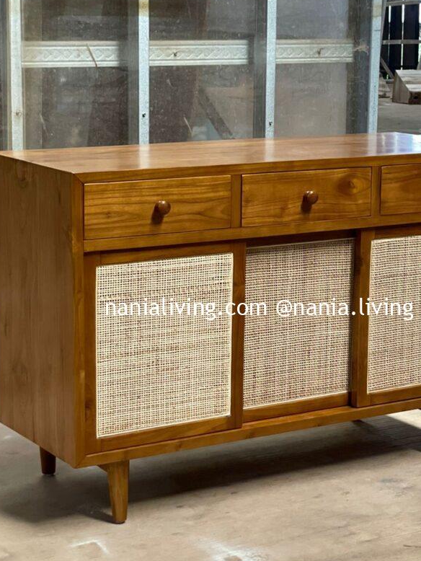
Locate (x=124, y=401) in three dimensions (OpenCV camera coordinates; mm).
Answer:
(-209, 294, 2810)

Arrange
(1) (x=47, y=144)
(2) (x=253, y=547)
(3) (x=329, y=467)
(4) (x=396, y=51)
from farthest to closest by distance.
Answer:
1. (4) (x=396, y=51)
2. (1) (x=47, y=144)
3. (3) (x=329, y=467)
4. (2) (x=253, y=547)

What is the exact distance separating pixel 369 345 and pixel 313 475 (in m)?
0.41

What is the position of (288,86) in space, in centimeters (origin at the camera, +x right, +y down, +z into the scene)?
(28, -69, 414)

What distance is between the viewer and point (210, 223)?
282cm

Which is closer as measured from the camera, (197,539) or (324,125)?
(197,539)

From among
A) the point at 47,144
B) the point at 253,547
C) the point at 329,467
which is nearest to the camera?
the point at 253,547

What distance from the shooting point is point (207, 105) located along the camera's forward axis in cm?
406

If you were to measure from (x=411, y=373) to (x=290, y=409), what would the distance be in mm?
396

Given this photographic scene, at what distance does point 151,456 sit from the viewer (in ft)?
9.80

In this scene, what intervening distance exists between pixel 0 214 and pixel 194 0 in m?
1.33

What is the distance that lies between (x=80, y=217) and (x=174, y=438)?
2.09 feet

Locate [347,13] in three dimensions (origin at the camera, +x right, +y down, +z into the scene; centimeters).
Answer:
(49, -96, 416)

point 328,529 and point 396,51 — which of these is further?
point 396,51

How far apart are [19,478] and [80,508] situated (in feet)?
0.92

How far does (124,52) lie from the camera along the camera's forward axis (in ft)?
12.8

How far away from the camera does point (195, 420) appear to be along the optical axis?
2.93 meters

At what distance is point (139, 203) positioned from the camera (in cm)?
271

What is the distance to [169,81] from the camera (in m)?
3.97

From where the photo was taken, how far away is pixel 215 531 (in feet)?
9.35

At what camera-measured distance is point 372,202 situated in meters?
3.04

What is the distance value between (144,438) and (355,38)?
197 centimetres

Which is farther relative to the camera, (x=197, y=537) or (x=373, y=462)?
(x=373, y=462)
